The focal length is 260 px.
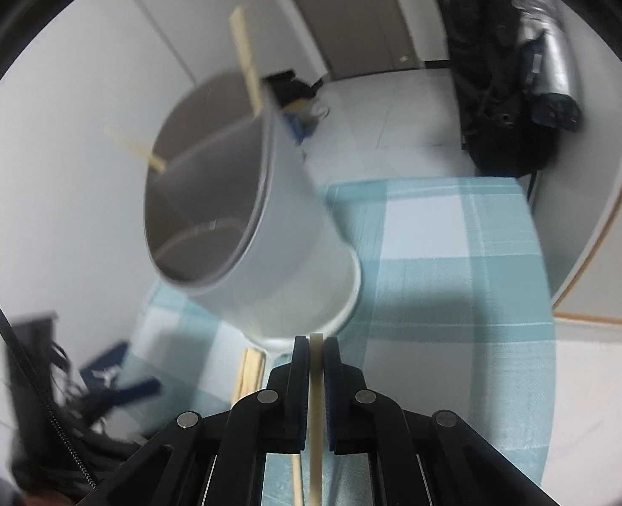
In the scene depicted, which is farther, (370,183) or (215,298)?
(370,183)

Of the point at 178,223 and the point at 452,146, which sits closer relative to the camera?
the point at 178,223

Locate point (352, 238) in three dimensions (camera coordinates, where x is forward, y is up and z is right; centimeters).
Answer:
(24.4, 1.4, 3.9)

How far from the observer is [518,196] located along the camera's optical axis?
193 mm

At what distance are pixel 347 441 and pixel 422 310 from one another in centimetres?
13.3

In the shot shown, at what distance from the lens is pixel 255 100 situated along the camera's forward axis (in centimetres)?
11.1

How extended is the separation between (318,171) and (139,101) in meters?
0.904

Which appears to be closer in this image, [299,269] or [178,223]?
[299,269]

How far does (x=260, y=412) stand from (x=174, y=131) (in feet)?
0.601

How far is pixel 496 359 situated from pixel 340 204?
0.214 m

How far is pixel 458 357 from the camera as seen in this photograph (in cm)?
14.2

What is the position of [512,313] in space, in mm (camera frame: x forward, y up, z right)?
(139, -39, 142)

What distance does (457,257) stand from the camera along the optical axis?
18.6 centimetres

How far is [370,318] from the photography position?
7.34 inches

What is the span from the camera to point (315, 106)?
1.520 metres

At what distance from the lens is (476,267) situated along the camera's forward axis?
173 millimetres

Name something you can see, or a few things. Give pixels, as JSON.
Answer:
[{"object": "dark bag", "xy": [509, 88]}]

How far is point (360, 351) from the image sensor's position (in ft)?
0.569
